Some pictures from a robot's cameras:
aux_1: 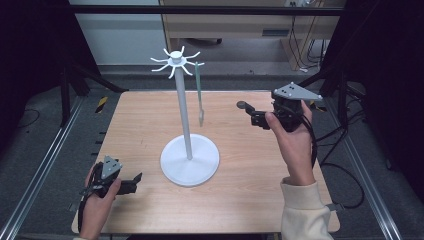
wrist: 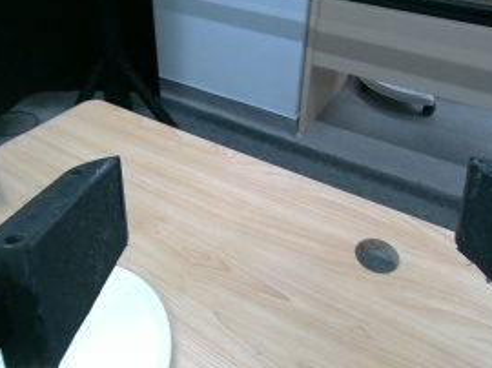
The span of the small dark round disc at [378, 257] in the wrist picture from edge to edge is 4.8cm.
